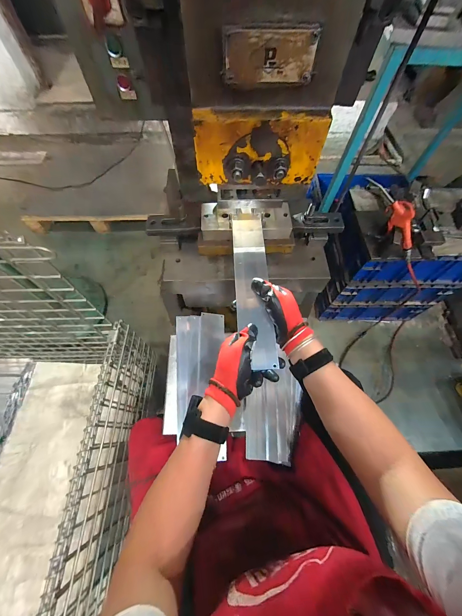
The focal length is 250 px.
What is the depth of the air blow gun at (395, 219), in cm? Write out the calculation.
Opposite edges: (378, 183), (406, 252)
Actual span ≈ 20.6 cm
Span in the image = sqrt((406 - 378)^2 + (252 - 183)^2) = 74 px
Distance from the camera = focal length * actual span / span in the image = 250 * 20.6 / 74 = 69.6 cm
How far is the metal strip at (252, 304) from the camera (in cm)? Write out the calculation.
Opposite edges: (242, 219), (262, 371)
Actual span ≈ 28.1 cm
Span in the image = sqrt((262 - 242)^2 + (371 - 219)^2) = 153 px
Distance from the camera = focal length * actual span / span in the image = 250 * 28.1 / 153 = 45.9 cm
